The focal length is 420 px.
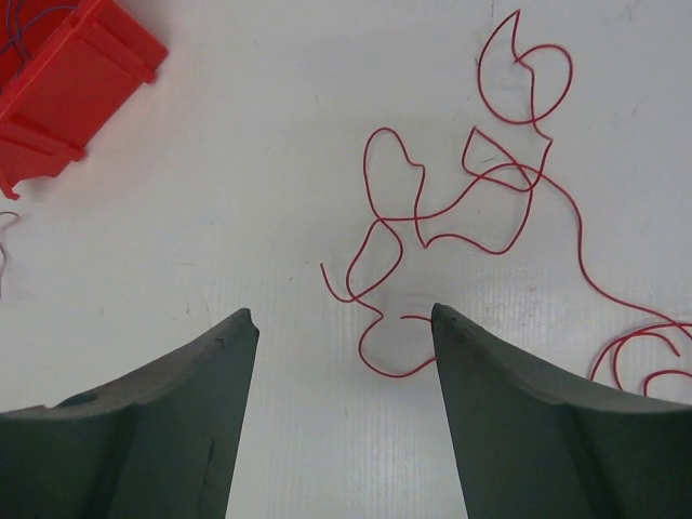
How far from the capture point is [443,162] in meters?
0.293

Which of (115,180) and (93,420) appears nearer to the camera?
(93,420)

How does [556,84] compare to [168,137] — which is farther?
[168,137]

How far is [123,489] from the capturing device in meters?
0.064

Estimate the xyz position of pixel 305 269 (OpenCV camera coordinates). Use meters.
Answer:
(-0.030, 0.003, 0.306)

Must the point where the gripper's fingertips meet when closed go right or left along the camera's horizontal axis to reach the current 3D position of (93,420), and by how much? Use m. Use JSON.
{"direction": "left", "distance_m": 0.032}

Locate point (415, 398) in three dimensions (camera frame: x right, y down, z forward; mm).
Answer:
(46, 90, 284)

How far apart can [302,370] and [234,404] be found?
0.185 meters

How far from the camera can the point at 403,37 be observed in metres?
0.306

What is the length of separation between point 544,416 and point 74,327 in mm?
375

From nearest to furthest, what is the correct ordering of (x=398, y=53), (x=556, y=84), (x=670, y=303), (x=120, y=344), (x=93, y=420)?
(x=93, y=420)
(x=670, y=303)
(x=556, y=84)
(x=398, y=53)
(x=120, y=344)

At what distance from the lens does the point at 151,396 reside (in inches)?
2.93

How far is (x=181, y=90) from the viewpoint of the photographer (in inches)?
13.31

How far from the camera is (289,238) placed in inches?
12.21

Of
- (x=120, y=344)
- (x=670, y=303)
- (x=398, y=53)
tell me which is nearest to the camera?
(x=670, y=303)

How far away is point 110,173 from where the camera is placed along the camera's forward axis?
345 millimetres

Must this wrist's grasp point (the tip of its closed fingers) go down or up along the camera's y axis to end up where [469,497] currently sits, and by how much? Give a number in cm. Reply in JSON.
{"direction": "down", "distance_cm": 4.3}

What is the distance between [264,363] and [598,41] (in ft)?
1.047

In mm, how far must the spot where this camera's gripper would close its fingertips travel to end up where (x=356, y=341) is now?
149

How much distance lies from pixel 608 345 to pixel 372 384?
0.152 m

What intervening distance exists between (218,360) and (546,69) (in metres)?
0.291

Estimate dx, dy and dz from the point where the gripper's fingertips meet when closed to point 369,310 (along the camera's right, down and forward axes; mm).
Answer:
(17, 14, 145)

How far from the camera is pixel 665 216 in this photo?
262 mm

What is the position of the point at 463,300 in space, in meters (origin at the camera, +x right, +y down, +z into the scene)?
(0.078, 0.023, 0.282)

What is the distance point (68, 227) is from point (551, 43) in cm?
39.6

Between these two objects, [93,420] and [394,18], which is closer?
[93,420]

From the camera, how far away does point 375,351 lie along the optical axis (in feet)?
0.956
